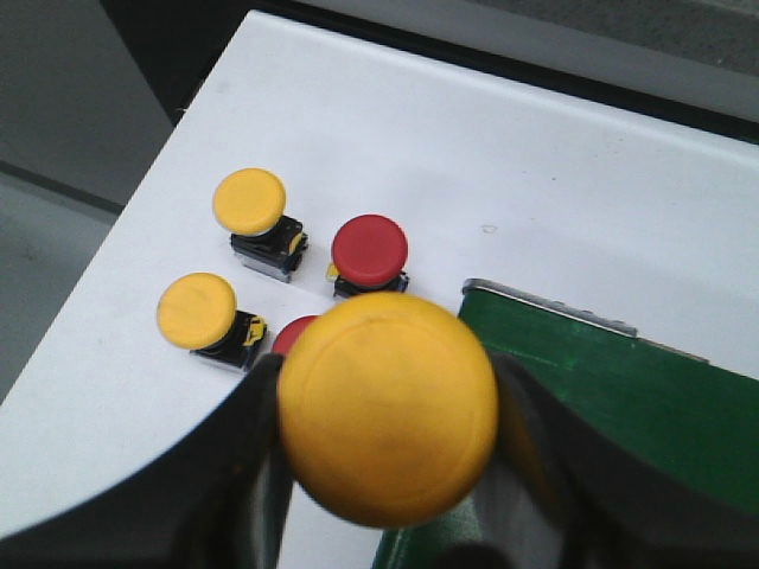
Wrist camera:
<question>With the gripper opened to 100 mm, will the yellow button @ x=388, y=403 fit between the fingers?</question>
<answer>Yes</answer>
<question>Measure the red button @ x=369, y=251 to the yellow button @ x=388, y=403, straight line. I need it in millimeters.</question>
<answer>Approx. 188 mm</answer>
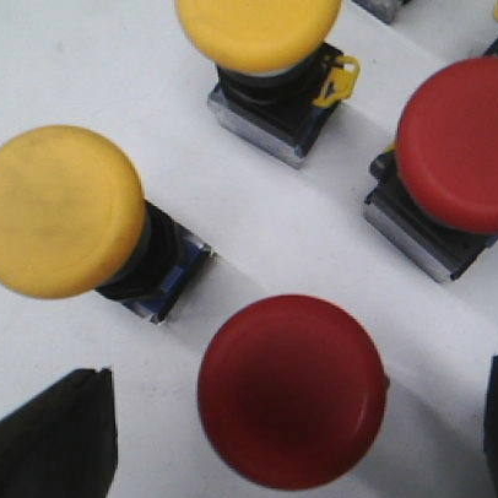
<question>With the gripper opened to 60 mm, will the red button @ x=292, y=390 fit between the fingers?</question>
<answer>Yes</answer>
